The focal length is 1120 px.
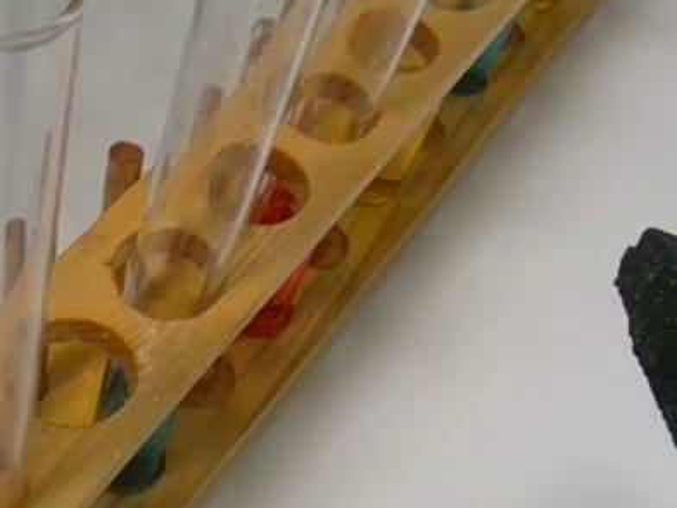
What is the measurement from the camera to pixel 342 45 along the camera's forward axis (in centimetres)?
24.4

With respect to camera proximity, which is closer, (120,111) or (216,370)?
(216,370)

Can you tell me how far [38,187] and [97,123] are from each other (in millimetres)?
236

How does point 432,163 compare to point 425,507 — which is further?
point 432,163

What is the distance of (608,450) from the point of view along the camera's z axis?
316 millimetres

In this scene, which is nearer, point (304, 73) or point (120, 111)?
point (304, 73)

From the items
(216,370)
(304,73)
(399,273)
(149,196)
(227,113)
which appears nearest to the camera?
(227,113)

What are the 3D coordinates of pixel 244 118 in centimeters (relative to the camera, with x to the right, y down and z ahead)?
(-1.6, -2.2, 18.1)

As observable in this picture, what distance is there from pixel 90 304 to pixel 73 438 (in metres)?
0.028

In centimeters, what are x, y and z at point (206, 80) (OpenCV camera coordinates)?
(-2.1, -2.7, 17.5)

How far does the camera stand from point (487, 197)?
1.206ft

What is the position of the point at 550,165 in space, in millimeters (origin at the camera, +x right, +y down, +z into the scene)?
(65, -28, 382)

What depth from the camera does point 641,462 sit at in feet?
1.035

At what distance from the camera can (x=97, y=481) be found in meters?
0.181

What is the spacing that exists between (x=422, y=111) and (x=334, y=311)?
74mm

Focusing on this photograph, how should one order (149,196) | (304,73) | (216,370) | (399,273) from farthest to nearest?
(399,273), (216,370), (304,73), (149,196)

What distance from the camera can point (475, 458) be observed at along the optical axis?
305 mm

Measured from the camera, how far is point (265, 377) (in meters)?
0.294

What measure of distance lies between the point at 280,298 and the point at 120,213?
3.10 inches

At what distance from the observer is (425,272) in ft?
1.123

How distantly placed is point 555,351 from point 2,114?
9.63 inches

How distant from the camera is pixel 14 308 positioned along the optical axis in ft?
0.454

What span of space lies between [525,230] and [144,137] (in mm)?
122
